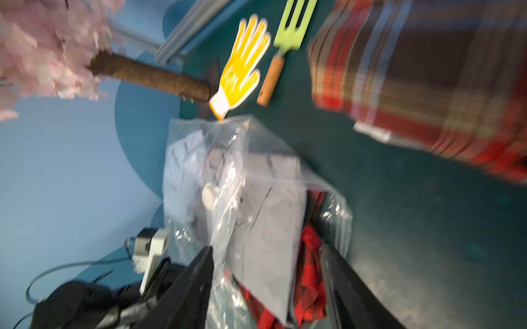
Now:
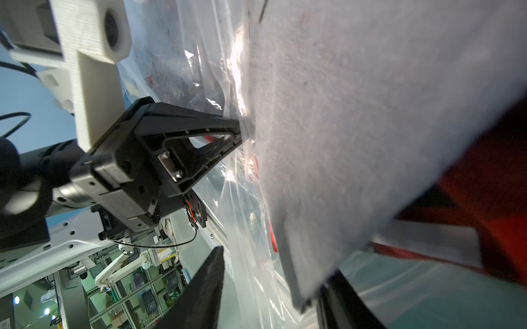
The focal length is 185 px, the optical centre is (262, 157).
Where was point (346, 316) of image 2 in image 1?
on the gripper
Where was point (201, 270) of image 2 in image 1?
on the gripper
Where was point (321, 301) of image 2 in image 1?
on the gripper
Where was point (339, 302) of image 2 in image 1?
on the gripper
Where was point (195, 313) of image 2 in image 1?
on the gripper
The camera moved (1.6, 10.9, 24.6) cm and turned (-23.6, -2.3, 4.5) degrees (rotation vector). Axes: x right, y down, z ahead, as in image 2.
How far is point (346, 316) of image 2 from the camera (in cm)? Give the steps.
In image 1: it moves with the camera, so can't triangulate
Depth by eye ≈ 5.7 cm
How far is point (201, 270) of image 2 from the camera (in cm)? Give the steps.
In image 1: it moves with the camera, so can't triangulate
Depth by eye ≈ 8.0 cm
